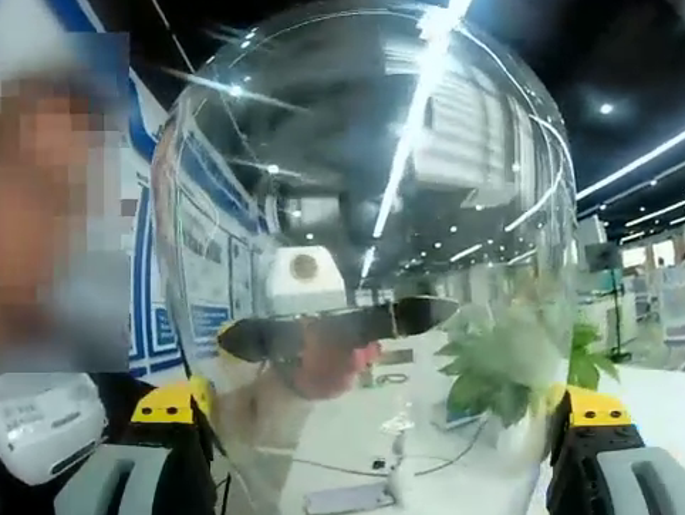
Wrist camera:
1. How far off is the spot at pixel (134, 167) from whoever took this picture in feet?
about 5.1 ft
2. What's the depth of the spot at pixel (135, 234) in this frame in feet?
about 5.2 ft
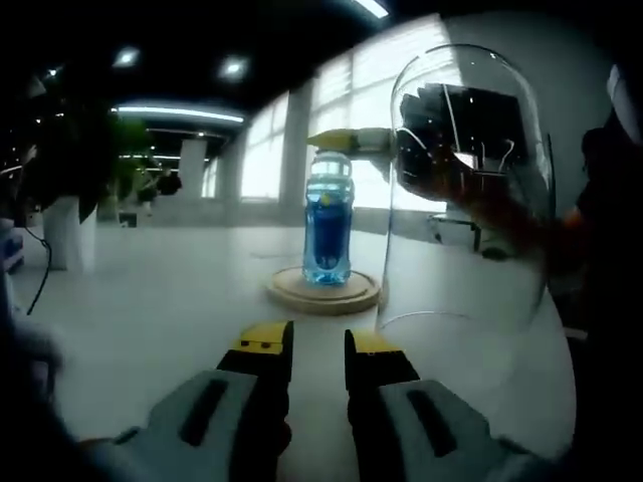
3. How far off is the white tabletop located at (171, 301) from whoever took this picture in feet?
about 0.7 ft
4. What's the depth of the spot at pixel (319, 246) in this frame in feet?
about 0.9 ft
